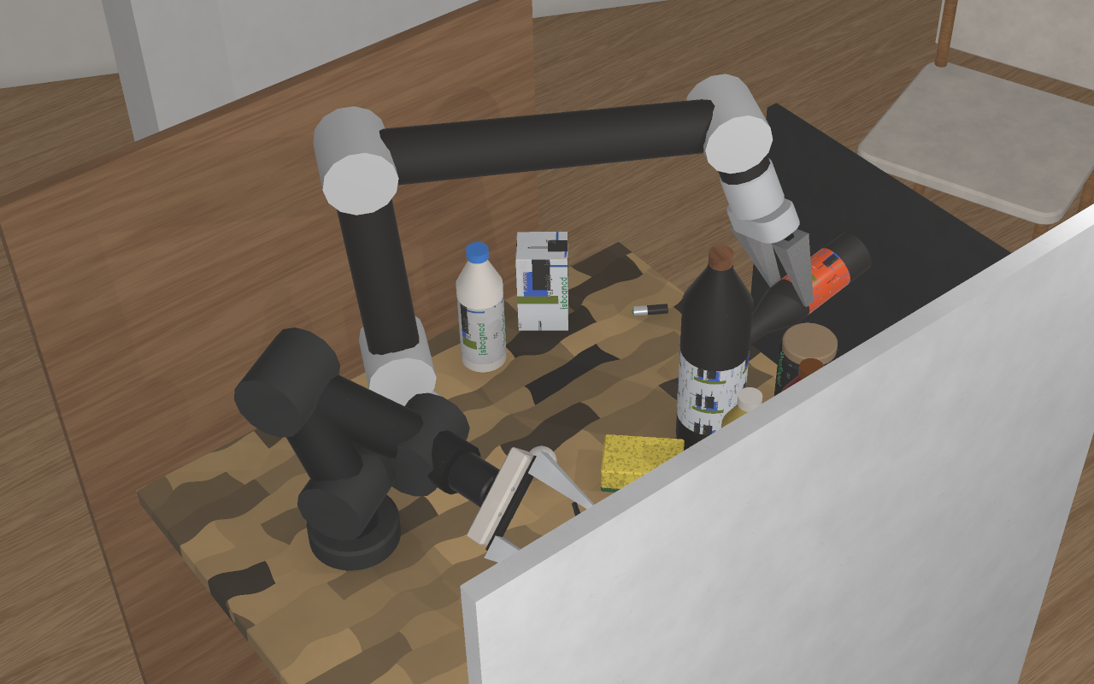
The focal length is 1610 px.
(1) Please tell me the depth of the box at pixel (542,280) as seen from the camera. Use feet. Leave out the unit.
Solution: 7.4
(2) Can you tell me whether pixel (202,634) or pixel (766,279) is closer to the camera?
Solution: pixel (766,279)
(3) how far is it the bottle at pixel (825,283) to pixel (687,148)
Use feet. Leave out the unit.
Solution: 1.0
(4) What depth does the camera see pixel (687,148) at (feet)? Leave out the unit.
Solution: 6.5
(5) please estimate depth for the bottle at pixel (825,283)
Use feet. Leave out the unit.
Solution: 7.1
